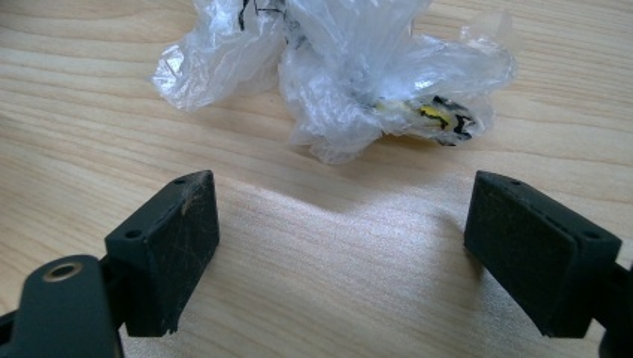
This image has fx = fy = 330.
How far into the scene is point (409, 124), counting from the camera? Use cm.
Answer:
Looks like 9.2 centimetres.
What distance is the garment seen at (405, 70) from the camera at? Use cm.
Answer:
I don't see any garment in this image.
